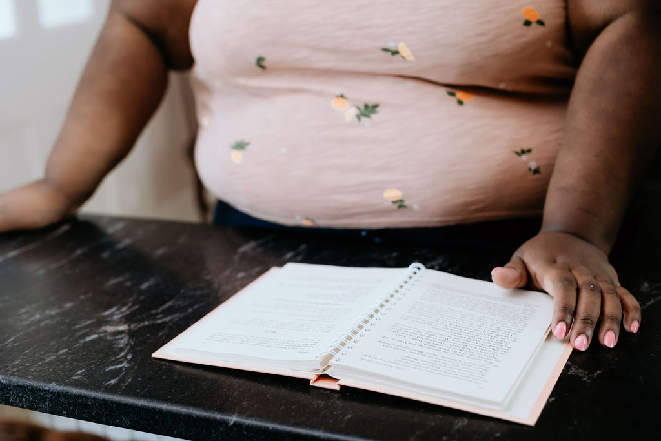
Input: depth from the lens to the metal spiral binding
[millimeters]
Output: 690
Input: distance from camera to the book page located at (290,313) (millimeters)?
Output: 718
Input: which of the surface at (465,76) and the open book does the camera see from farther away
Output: surface at (465,76)
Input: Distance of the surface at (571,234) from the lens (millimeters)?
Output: 749
